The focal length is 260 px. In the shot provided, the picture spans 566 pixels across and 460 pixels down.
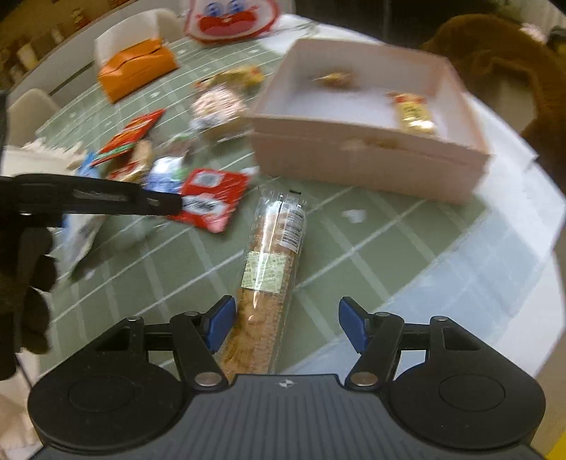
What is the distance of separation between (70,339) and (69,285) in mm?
61

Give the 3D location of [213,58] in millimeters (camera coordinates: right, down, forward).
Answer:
(-140, -347, 407)

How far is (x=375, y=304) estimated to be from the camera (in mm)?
180

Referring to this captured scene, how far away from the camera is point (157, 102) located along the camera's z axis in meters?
0.35

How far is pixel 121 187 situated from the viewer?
12.8 cm

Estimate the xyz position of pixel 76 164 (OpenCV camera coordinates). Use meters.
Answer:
(-0.327, -0.118, 0.304)

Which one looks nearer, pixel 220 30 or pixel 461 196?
pixel 461 196

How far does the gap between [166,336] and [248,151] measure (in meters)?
0.22

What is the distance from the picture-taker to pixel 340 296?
0.613 feet

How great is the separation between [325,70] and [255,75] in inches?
3.72

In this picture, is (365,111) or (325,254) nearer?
(325,254)

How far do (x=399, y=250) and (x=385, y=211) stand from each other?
0.121 ft

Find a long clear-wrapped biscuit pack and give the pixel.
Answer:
[271,269]

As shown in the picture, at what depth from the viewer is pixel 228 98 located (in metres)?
0.27

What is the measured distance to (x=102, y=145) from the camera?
0.32m

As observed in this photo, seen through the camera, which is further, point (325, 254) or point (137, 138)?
point (137, 138)

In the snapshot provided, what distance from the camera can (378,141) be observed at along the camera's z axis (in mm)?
178

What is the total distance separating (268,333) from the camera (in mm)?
130

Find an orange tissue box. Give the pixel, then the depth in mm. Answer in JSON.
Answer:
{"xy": [136, 73], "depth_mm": 371}
